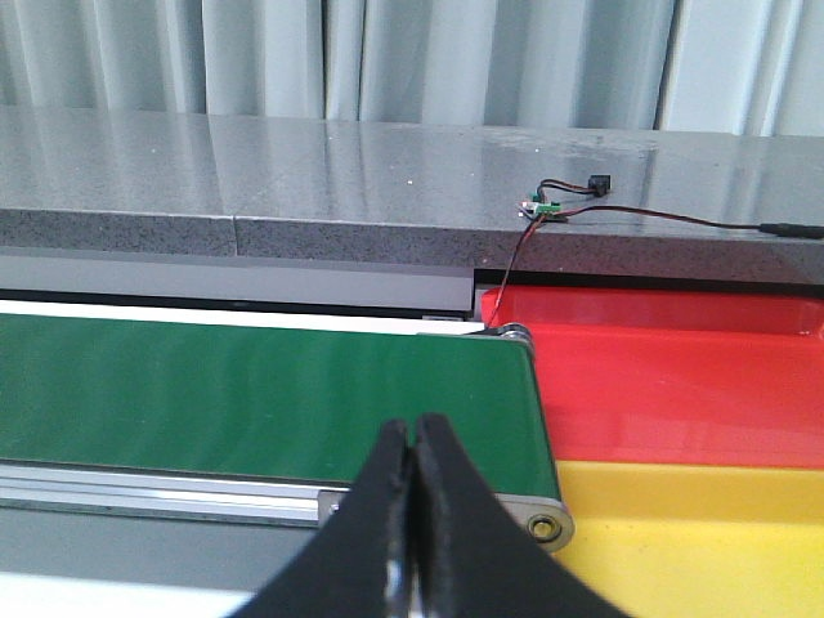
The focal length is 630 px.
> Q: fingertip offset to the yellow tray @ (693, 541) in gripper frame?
15.3 centimetres right, 18.1 centimetres down, 18.6 centimetres forward
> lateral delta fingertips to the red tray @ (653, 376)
19.3 centimetres right
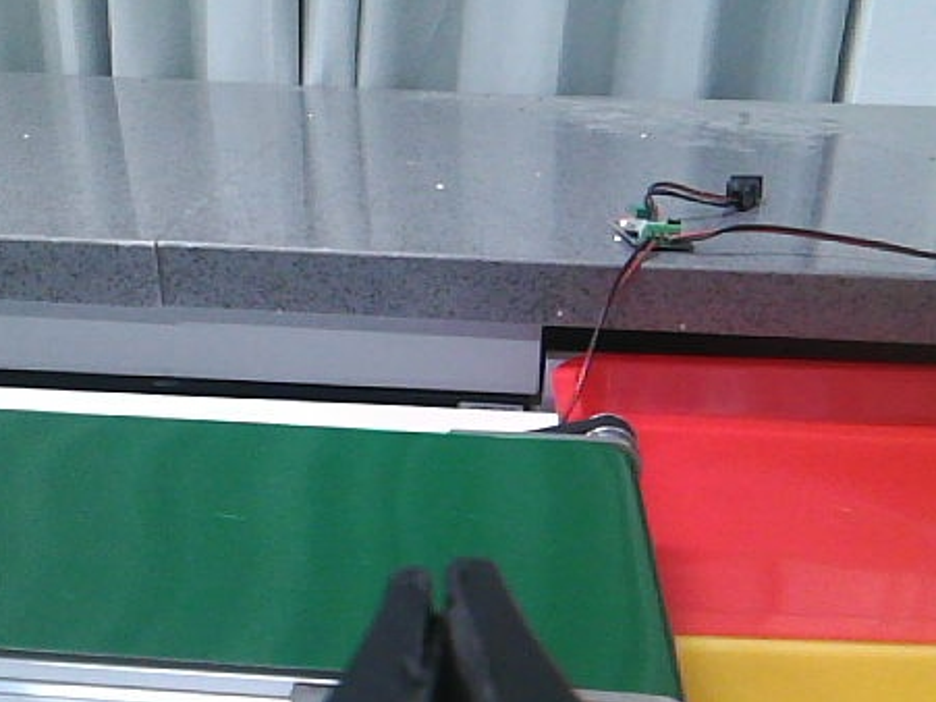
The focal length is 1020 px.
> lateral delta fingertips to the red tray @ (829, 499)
19.3 centimetres right
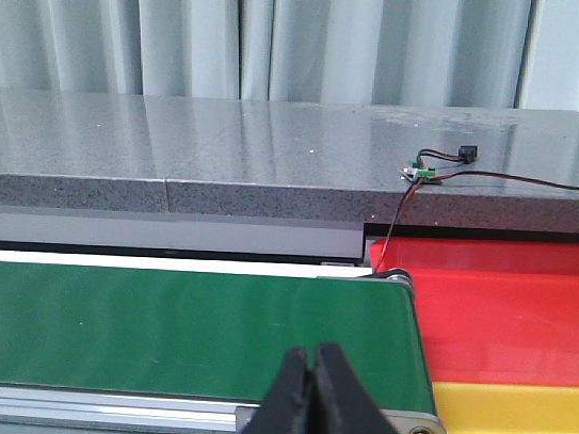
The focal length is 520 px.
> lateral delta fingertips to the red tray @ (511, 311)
19.3 centimetres right
